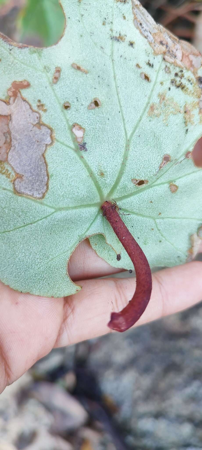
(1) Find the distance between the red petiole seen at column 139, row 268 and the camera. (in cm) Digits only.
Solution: 13.5
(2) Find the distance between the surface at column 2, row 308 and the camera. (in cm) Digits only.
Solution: 14.4
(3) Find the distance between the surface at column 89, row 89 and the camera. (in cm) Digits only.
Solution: 13.0
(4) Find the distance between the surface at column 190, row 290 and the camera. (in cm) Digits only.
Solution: 18.3
